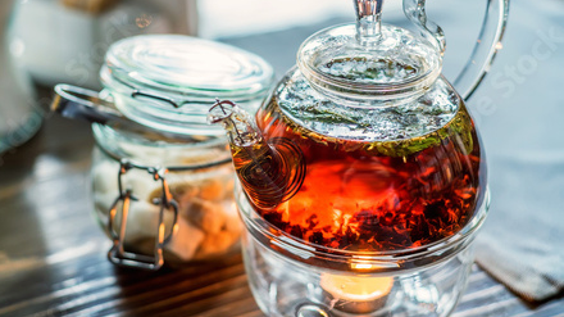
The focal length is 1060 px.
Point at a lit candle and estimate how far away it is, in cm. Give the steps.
Pixel: (356, 290)
Opposite edges: (322, 288), (389, 293)
Size in pixels = √((389 − 322)² + (293 − 288)²) = 67 px
True size ≈ 3.5 cm
Distance from the camera = focal length × true size ÷ size in pixels = 1060 × 3.5 ÷ 67 = 55.4 cm
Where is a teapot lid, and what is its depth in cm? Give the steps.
Pixel: (369, 53)
Opposite edges: (301, 44), (440, 62)
Size in pixels = √((440 − 301)² + (62 − 44)²) = 140 px
True size ≈ 7.0 cm
Distance from the camera = focal length × true size ÷ size in pixels = 1060 × 7.0 ÷ 140 = 53.0 cm
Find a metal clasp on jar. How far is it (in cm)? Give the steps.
Pixel: (123, 221)
Opposite edges: (135, 266), (145, 167)
Size in pixels = √((145 − 135)² + (266 − 167)²) = 100 px
True size ≈ 5.8 cm
Distance from the camera = focal length × true size ÷ size in pixels = 1060 × 5.8 ÷ 100 = 61.5 cm
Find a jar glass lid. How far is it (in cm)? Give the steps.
Pixel: (181, 80)
Opposite edges: (101, 78), (271, 82)
Size in pixels = √((271 − 101)² + (82 − 78)²) = 170 px
True size ≈ 9.5 cm
Distance from the camera = focal length × true size ÷ size in pixels = 1060 × 9.5 ÷ 170 = 59.2 cm
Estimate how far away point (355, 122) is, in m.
0.52
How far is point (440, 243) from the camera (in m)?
0.53
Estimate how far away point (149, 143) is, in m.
0.61
